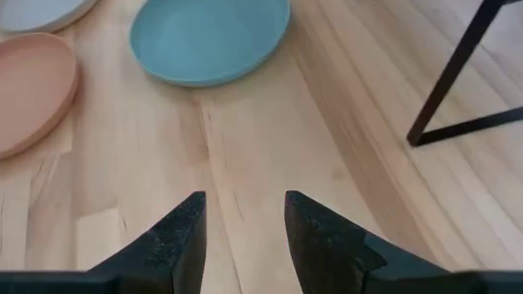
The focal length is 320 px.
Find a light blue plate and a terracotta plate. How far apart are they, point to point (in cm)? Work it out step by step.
Light blue plate: pixel (211, 22), depth: about 38.3 cm
Terracotta plate: pixel (3, 102), depth: about 38.8 cm
Offset in the image plane: about 26.9 cm
Depth offset = 38.8 - 38.3 = 0.5 cm
Straight-line distance = sqrt(offset in the image plane^2 + depth offset^2) = sqrt(26.9^2 + 0.5^2) = 26.9 cm
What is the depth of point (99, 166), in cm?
31.5
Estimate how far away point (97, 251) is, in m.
0.272
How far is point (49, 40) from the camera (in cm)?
41.4
